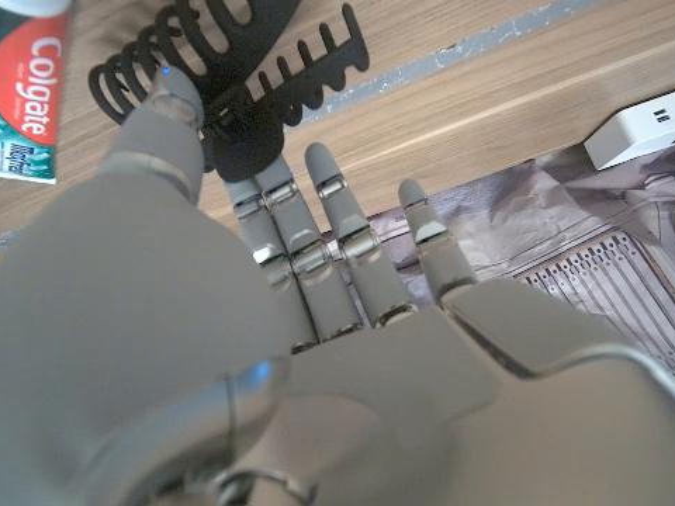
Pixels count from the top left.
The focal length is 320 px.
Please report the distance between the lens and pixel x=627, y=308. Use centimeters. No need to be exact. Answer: ~40 cm
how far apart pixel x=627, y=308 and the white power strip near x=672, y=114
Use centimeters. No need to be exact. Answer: ~22 cm
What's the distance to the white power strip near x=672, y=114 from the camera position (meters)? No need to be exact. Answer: ~0.40 m
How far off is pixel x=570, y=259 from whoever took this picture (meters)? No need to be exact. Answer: ~0.43 m
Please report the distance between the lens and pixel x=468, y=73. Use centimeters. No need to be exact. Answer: ~26 cm
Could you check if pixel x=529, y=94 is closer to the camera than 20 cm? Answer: no
